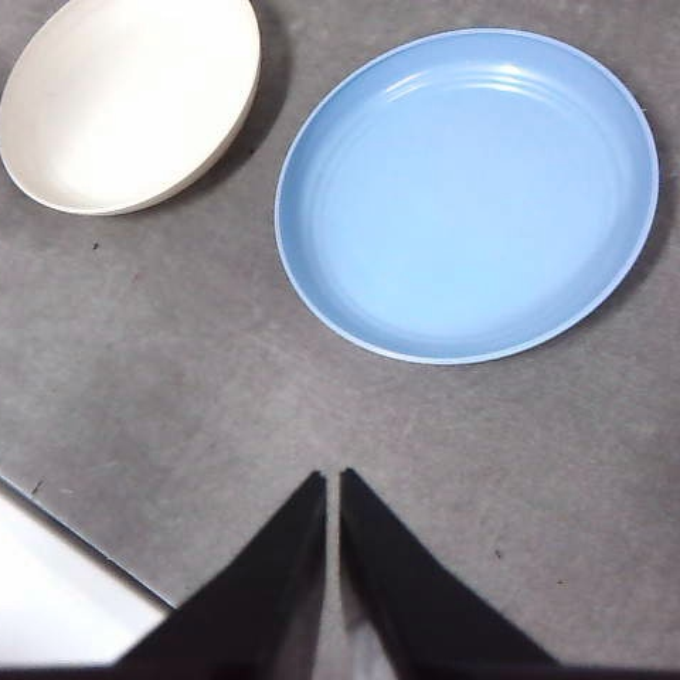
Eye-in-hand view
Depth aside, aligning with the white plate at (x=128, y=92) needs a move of 14 centimeters left and 7 centimeters up.
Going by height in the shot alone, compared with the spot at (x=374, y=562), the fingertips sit higher.
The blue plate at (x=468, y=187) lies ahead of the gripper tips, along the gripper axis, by 26 centimeters.
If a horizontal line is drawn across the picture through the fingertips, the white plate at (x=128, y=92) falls above it.
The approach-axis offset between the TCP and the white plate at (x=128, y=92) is 38 centimeters.
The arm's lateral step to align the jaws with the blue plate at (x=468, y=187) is 8 centimeters right.
